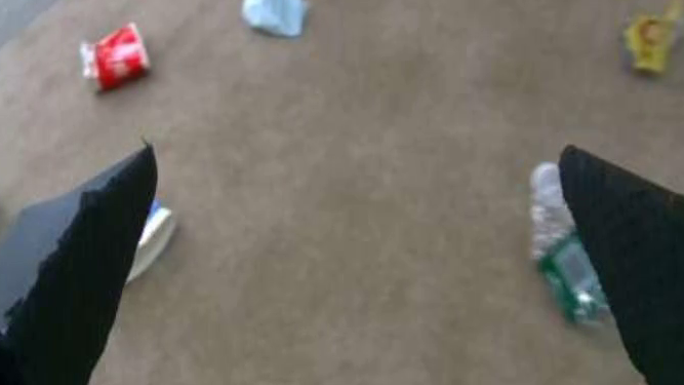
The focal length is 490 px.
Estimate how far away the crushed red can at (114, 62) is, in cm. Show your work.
True size ≈ 9.4 cm
Opposite edges: (104, 37), (123, 84)
Size in the image = √((123 − 104)² + (84 − 37)²) = 51 px
Depth = focal length × true size ÷ size in the image = 490 × 9.4 ÷ 51 = 90.3 cm
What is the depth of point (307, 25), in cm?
87.0
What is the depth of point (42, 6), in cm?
125.9
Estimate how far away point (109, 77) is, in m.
0.866
